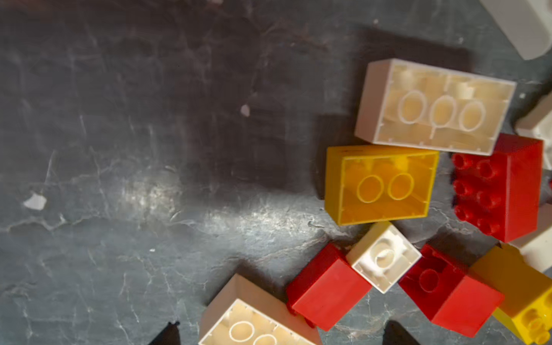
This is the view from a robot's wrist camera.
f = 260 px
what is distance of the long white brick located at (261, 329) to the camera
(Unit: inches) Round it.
5
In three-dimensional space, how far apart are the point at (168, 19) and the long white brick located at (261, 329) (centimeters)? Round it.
14
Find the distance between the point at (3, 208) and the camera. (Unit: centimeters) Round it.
12
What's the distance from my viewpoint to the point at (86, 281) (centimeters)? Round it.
13
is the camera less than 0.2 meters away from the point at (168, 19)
Yes
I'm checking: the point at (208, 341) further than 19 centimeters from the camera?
No
